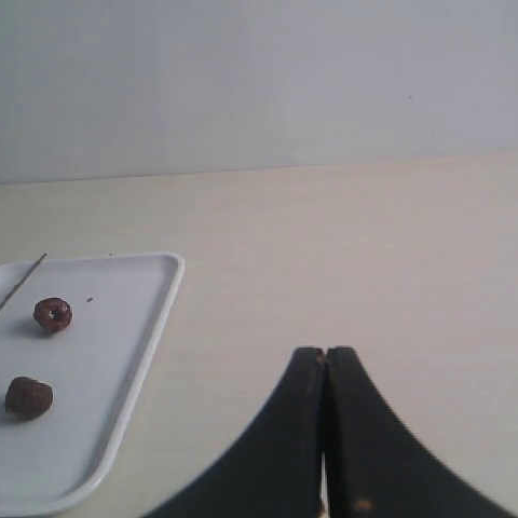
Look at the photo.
<question>From the camera's perspective on the wrist, up or down to point at the tray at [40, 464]?</question>
<answer>down</answer>
<question>What depth does the camera see the tray at, in centimeters? Just the number.</question>
<answer>32.9</answer>
<question>left or right of the gripper, the tray?</question>
<answer>left</answer>
